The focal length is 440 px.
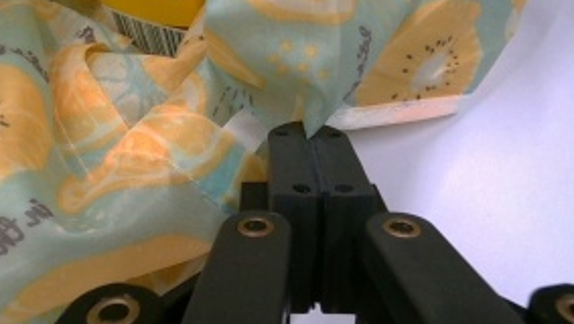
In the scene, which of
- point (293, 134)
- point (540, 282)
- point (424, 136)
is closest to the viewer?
point (293, 134)

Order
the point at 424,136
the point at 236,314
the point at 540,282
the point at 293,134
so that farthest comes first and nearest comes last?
the point at 424,136 > the point at 540,282 > the point at 293,134 > the point at 236,314

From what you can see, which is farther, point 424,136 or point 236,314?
point 424,136

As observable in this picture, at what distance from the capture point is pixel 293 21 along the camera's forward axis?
0.303ft

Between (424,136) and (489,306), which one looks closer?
(489,306)

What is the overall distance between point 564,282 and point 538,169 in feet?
0.131

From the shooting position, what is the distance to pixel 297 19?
9.2 cm

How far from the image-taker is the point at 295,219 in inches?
3.19

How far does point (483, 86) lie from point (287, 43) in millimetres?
112

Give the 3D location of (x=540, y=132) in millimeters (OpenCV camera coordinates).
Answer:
(93, -11, 164)

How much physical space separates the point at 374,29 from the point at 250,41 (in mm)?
28

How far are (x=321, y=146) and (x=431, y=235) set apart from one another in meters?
0.035

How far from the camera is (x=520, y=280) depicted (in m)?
0.135

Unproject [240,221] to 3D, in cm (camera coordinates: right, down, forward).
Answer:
(-0.8, 1.0, 7.4)

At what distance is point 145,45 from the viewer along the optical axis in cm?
15.7

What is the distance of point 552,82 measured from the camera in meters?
0.177

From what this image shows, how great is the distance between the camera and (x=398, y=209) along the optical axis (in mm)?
146

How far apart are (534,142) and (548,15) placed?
7.4 centimetres

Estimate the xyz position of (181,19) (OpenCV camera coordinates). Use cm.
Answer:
(-3.5, -4.7, 14.4)

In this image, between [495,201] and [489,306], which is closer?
[489,306]

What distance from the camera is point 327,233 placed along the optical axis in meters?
0.081

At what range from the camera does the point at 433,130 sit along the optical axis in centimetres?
16.4

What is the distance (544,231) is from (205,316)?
0.424 feet
